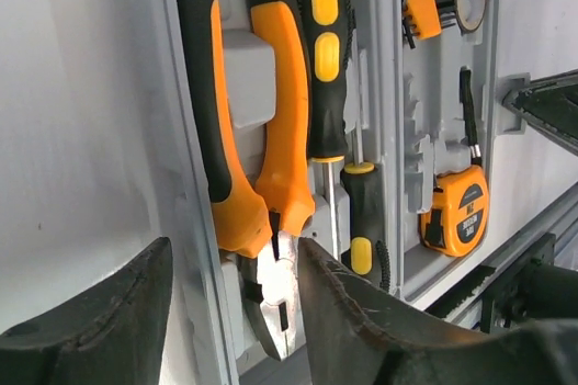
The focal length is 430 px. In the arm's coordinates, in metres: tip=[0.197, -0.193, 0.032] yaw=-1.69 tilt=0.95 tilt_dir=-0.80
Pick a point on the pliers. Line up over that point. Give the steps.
Pliers: at (260, 219)
Spot straight below the gripper: (231, 248)
Offset right in the image: about 0.010 m
Offset up in the image: about 0.009 m
Image right, in the arm's axes = (cos(yaw), sin(yaw)) = (cos(-1.69), sin(-1.69)) = (-0.119, -0.993)
Image up, in the arm's axes = (-sin(yaw), cos(yaw)) = (0.993, -0.119)
Move = offset right * image right + offset up * image up = 0.010 * (-0.119, -0.993) + 0.009 * (0.993, -0.119) = (0.008, -0.011) m
New position = tip + move = (0.197, -0.193) + (0.008, -0.011) = (0.205, -0.204) m
Length of the move = sqrt(0.008^2 + (-0.011)^2) = 0.014 m
Lined up before moving (within 0.02 m)? 0.014 < 0.02, so yes
